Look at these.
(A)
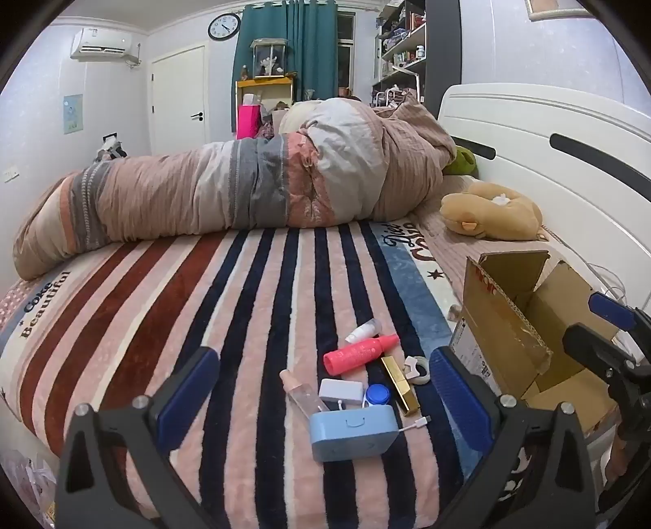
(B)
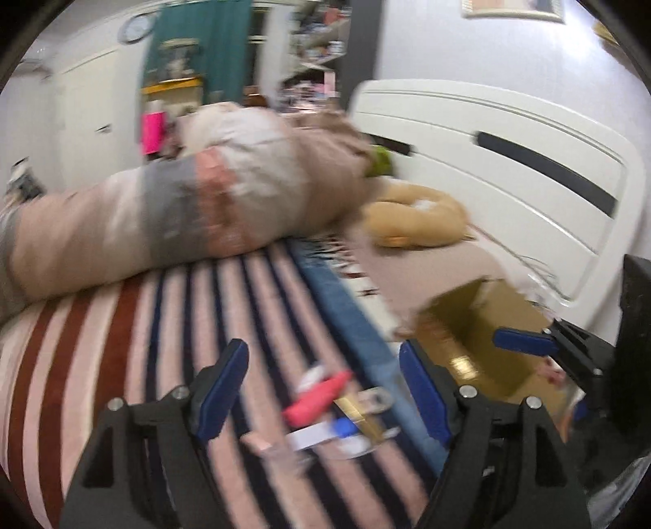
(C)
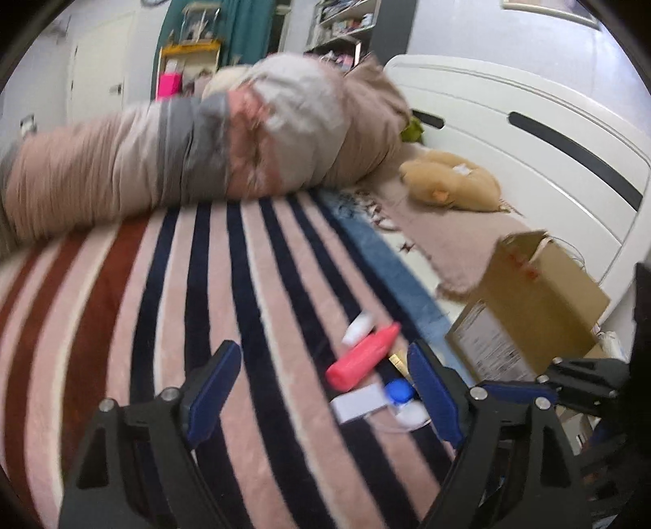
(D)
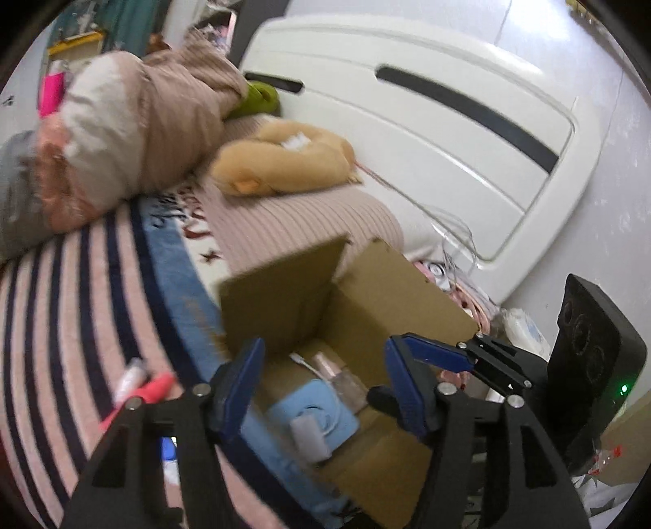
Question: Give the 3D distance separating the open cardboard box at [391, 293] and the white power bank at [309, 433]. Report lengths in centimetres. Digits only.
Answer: 17

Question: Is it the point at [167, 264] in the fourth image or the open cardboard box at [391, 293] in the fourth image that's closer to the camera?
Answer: open cardboard box at [391, 293] in the fourth image

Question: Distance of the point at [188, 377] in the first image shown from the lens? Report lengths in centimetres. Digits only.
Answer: 8

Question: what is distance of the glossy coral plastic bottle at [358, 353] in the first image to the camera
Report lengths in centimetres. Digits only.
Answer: 32

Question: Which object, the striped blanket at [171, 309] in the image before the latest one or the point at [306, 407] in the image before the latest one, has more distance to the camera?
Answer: striped blanket at [171, 309] in the image before the latest one

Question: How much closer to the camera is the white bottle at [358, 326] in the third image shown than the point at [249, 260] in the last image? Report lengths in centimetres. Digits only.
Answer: 6

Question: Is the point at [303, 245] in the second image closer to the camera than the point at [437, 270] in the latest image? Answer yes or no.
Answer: no

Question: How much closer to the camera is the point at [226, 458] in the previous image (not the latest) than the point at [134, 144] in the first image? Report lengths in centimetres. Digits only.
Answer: 192

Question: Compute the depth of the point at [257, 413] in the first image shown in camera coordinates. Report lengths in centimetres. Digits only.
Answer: 26

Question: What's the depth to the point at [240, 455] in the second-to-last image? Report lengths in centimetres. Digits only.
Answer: 17

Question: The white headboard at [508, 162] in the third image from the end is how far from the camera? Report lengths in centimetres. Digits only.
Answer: 55

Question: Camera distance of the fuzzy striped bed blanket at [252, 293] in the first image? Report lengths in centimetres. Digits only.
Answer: 45

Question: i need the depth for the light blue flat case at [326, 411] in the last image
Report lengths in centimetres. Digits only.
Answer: 24

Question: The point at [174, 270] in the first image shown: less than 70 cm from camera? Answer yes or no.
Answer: yes

